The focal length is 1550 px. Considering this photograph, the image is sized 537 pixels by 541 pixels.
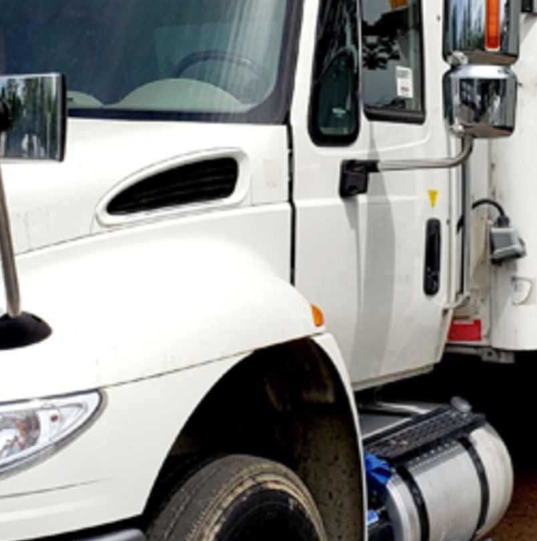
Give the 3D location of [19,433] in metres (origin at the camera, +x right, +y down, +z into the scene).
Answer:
(-0.52, 0.34, 3.22)

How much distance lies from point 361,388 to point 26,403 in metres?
2.20

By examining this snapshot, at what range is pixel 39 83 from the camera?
3.33m

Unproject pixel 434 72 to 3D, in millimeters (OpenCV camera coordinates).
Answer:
(591, -705, 5495)

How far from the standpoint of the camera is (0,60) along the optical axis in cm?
467

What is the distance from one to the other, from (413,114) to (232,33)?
3.22 feet

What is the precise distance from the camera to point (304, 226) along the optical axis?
4.64 metres

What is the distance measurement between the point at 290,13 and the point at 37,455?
1903 millimetres

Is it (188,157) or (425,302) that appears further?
(425,302)

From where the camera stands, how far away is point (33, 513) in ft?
10.5

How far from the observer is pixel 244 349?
3.91m

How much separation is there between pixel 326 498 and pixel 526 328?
5.24 feet

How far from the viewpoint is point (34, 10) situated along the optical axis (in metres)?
4.72

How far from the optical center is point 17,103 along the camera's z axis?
3319 millimetres

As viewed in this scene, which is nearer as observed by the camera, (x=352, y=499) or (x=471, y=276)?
(x=352, y=499)

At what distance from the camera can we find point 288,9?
15.2ft

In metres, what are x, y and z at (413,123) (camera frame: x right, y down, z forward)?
(0.50, -0.51, 5.33)

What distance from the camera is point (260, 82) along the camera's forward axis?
454cm

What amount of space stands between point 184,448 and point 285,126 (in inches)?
39.1

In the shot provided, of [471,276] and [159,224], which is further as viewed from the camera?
[471,276]

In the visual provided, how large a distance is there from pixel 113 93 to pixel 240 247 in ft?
2.01
